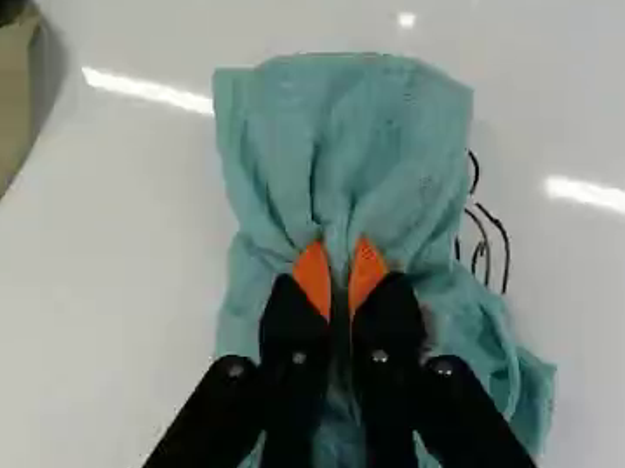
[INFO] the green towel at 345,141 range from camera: 17.8 cm
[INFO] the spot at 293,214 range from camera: 17.4 cm
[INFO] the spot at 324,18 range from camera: 25.2 cm
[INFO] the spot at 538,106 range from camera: 22.8 cm
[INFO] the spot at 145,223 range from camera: 23.4 cm
